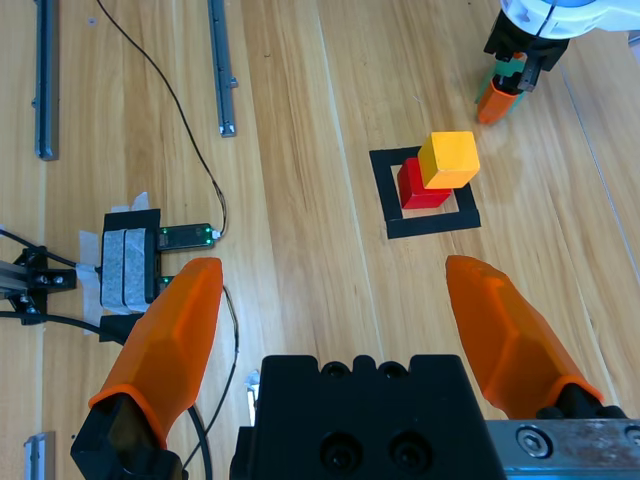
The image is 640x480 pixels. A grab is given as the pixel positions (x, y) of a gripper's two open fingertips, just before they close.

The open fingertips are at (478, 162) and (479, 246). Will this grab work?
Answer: No

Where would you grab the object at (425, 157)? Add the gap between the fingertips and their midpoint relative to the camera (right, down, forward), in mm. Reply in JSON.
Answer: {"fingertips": [[423, 127], [451, 209]], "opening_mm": 87, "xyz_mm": [112, -77, 373]}

